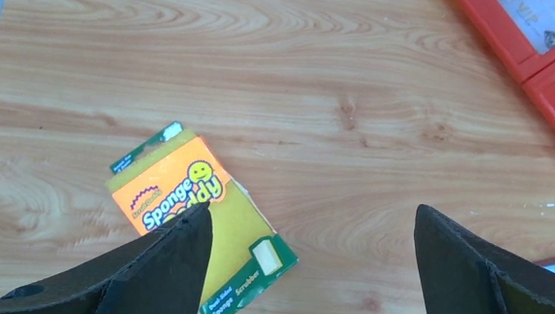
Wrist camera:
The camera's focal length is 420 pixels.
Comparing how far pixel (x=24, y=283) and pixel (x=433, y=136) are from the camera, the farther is pixel (x=433, y=136).
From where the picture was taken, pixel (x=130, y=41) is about 40.2 cm away.
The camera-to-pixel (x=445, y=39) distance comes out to 41.9 cm.
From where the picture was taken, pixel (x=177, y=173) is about 29.6 cm away.
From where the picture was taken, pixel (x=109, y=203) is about 35.5 cm away.
